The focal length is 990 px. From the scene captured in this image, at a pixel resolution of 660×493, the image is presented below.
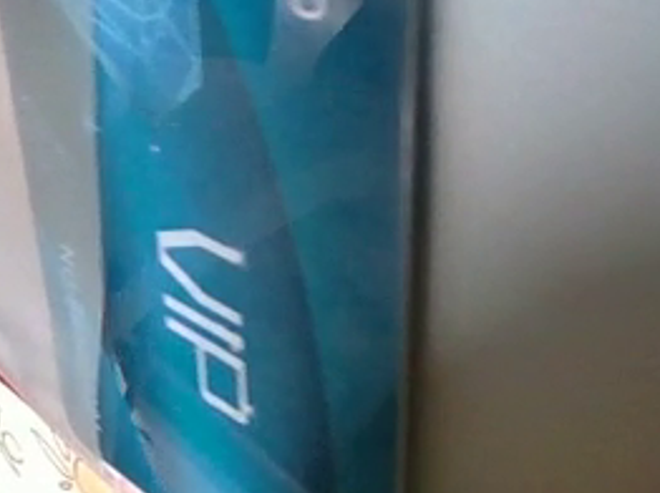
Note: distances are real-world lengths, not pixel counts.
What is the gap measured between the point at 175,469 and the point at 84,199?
0.032 m

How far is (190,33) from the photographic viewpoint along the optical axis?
80mm

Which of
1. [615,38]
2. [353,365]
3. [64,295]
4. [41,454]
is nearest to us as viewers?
[615,38]

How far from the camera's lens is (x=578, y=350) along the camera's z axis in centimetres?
7.4

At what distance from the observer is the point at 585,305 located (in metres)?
0.072

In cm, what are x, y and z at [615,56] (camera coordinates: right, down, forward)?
(1.8, -1.2, 6.3)

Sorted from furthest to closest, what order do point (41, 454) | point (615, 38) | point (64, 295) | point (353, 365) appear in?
point (41, 454) > point (64, 295) > point (353, 365) > point (615, 38)

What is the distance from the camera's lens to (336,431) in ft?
0.294

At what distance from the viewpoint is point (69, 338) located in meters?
0.117

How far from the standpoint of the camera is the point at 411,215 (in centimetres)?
7.8

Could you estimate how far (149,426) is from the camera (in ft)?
0.362

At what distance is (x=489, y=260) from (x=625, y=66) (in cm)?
1.9

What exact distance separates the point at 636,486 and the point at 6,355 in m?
0.088

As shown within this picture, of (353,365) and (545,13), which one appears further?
(353,365)

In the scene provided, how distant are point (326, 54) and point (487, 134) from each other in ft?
0.043

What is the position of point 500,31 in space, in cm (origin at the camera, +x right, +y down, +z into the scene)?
(1.1, -1.4, 6.6)

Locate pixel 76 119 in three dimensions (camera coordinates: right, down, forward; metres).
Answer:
(-0.025, -0.013, 0.096)

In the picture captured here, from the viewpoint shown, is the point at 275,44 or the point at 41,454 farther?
the point at 41,454

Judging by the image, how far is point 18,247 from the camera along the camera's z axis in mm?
118

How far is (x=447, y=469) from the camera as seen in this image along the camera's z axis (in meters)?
0.088

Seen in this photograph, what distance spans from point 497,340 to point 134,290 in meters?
0.040
